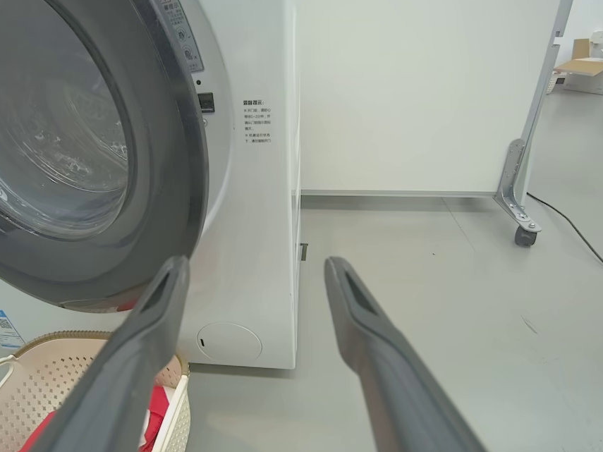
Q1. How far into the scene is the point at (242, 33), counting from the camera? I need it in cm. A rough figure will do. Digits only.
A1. 34

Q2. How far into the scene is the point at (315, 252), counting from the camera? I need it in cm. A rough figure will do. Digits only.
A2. 95

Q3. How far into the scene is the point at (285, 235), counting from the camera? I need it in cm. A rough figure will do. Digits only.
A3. 44

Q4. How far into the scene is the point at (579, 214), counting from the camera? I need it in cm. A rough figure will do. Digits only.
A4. 112

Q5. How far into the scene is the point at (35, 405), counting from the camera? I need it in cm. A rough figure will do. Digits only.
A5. 45

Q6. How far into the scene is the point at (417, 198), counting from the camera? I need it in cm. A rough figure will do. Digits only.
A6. 123

